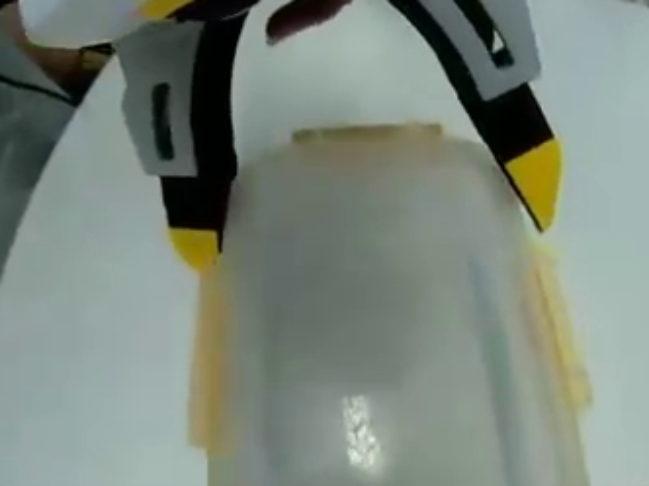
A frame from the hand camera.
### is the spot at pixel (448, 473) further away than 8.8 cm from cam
Yes

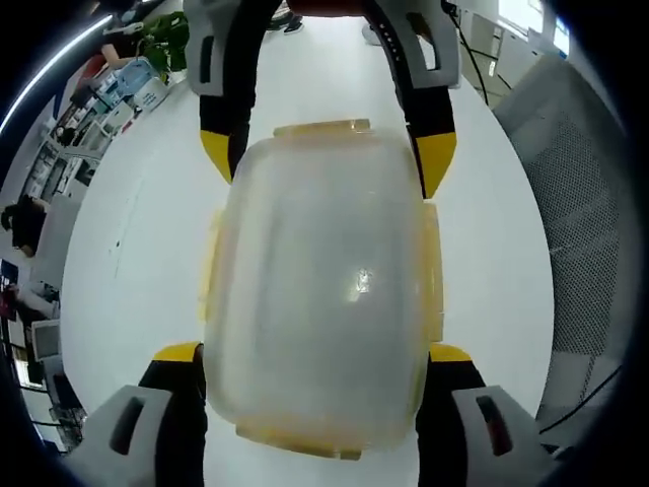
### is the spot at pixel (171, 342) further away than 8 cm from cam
Yes

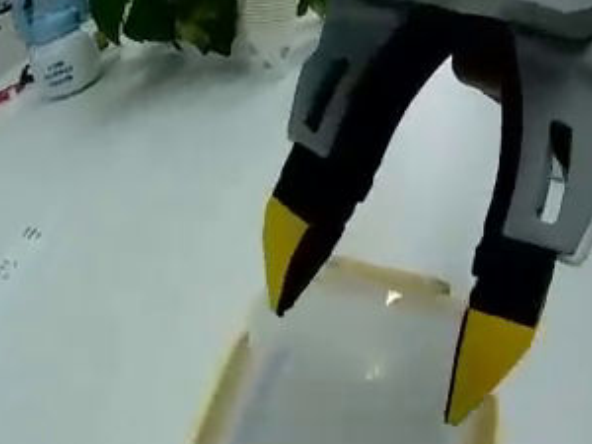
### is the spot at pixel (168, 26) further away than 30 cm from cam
Yes

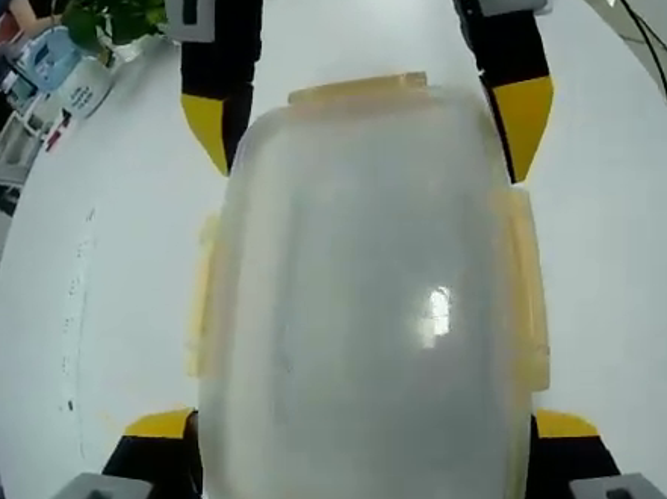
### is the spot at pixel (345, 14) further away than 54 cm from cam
No

